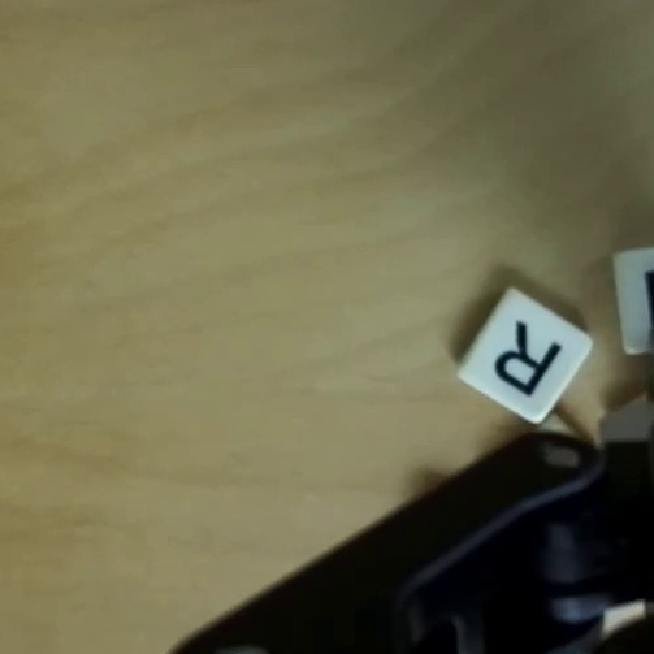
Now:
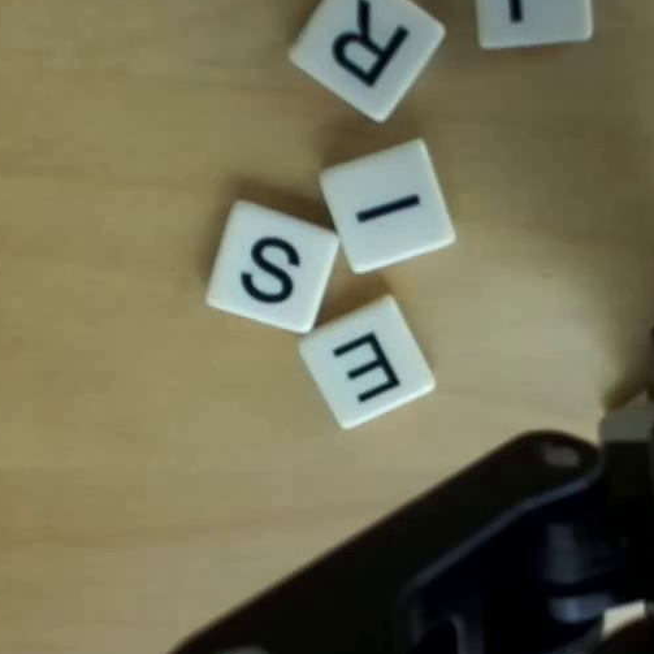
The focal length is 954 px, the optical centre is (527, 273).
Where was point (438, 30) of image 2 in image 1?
[588, 343]
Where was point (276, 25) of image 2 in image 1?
[442, 343]
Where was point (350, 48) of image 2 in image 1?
[510, 365]
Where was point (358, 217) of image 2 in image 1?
hidden
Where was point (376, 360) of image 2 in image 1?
hidden
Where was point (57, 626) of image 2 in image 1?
out of view
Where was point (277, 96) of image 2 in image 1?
[444, 403]
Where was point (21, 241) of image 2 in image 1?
[222, 541]
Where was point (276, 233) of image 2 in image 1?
hidden
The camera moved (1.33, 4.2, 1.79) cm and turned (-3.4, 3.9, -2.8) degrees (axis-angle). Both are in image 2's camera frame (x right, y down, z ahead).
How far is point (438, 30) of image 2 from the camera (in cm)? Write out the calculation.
Same point in image 1: (588, 343)
Lens distortion: small
With the camera's turn undone = (588, 343) rotated by (3.4, -3.9, 2.8) degrees = (521, 287)
Parallax in y = 287 − 30 = 257 px
Pixels from centre = 287 − 273 = 14 px
Depth = (focal length × move down − pixels from centre × move ahead) ÷ parallax = (954 × 4.2 − 14 × 1.79) ÷ 257 = (4006.8 − 25.06) ÷ 257 = 3981.74 ÷ 257 = 15.5 cm
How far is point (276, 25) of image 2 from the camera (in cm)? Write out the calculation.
Same point in image 1: (442, 343)
Lens distortion: small
With the camera's turn undone = (442, 343) rotated by (3.4, -3.9, 2.8) degrees = (374, 281)
Parallax in y = 281 − 25 = 256 px
Pixels from centre = 281 − 273 = 8 px
Depth = (focal length × move down − pixels from centre × move ahead) ÷ parallax = (954 × 4.2 − 8 × 1.79) ÷ 256 = (4006.8 − 14.32) ÷ 256 = 3992.48 ÷ 256 = 15.6 cm
